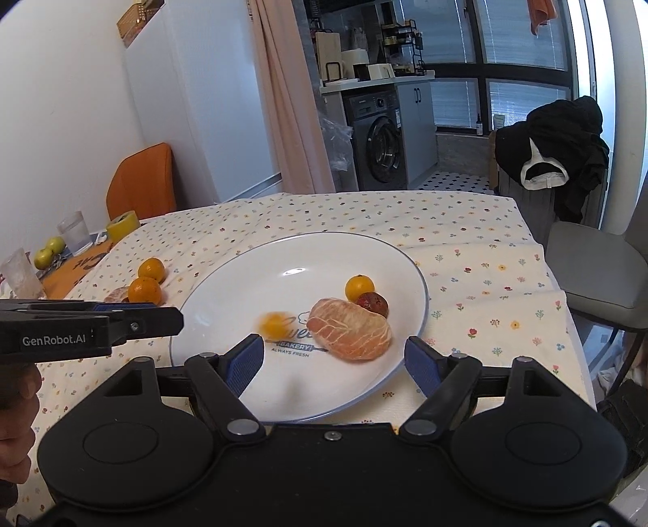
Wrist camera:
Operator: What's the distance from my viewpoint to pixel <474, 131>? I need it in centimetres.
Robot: 222.4
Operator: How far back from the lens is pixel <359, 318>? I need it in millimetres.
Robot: 206
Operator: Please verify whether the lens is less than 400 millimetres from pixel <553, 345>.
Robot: yes
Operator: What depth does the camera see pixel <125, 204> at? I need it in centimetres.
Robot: 111.9
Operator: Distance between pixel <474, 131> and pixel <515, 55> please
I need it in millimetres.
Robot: 823
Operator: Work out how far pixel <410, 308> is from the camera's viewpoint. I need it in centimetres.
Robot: 21.0
